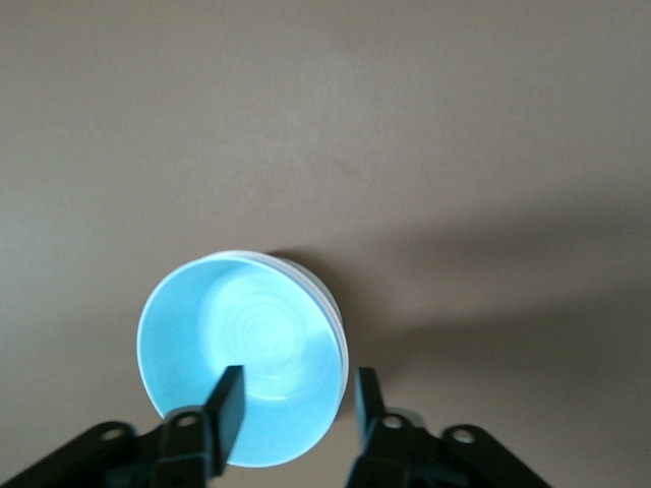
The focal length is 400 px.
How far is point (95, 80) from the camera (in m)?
0.271
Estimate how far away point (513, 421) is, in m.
0.241
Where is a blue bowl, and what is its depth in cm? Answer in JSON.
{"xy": [249, 309], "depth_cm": 25.0}
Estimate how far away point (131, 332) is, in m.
0.291
